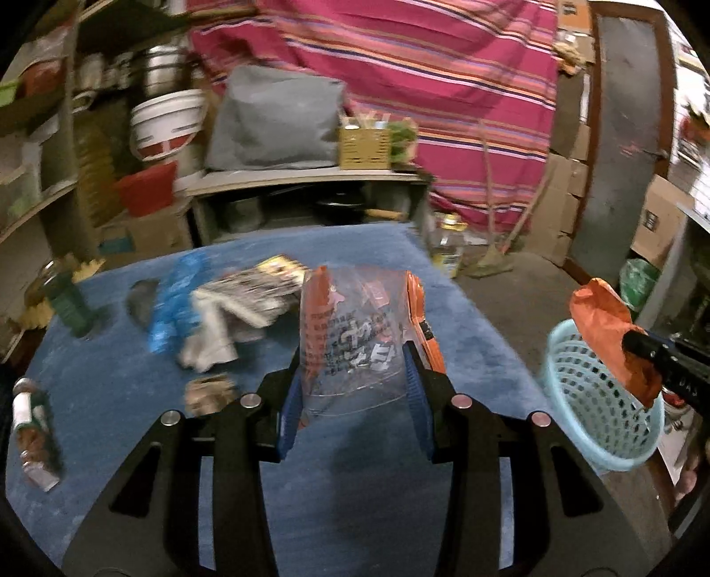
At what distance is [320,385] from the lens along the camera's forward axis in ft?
0.356

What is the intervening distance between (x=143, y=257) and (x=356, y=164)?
2.283ft

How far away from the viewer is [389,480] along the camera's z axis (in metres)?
0.169

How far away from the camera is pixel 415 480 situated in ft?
0.552

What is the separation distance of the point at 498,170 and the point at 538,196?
35.9 centimetres

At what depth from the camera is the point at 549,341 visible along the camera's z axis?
0.278 m

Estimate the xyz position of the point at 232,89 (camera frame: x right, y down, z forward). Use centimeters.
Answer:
(-38.4, -60.5, 63.8)

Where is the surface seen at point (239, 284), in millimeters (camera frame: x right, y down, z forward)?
(-115, 2, 258)

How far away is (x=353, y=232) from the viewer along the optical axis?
1.631 feet

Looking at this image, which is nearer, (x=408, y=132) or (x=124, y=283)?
(x=124, y=283)

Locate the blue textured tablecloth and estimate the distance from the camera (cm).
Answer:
[355, 487], 16.5 cm

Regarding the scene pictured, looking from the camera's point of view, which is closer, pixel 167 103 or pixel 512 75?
pixel 167 103

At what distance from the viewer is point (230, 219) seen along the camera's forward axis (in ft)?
2.776

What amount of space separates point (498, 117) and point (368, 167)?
3.038ft

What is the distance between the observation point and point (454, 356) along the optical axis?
273 millimetres

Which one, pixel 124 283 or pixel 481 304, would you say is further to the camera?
pixel 481 304

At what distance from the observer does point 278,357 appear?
0.275 m

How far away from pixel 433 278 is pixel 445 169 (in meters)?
1.044
